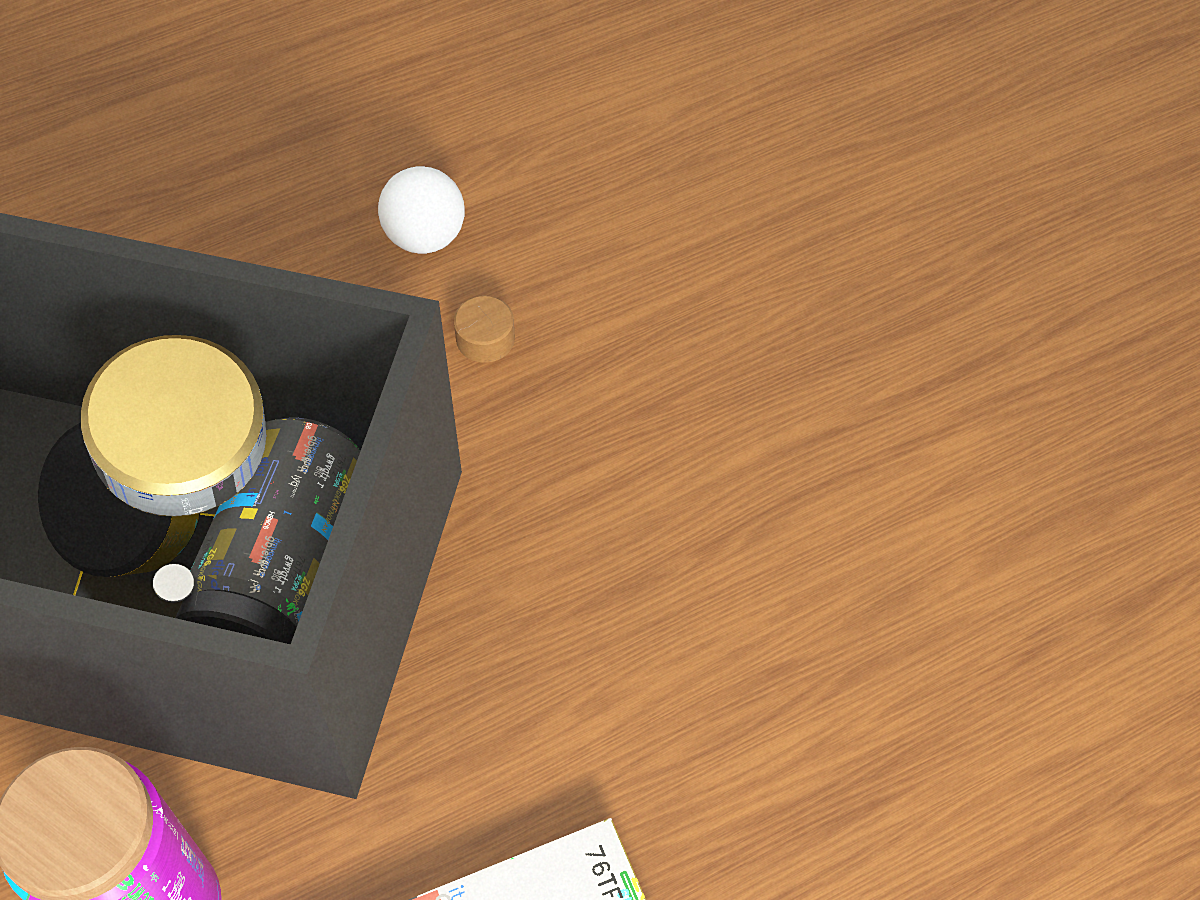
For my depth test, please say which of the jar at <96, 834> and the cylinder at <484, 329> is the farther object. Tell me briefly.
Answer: The cylinder is further away.
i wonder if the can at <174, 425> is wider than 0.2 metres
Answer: no
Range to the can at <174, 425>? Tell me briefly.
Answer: 0.754 metres or so.
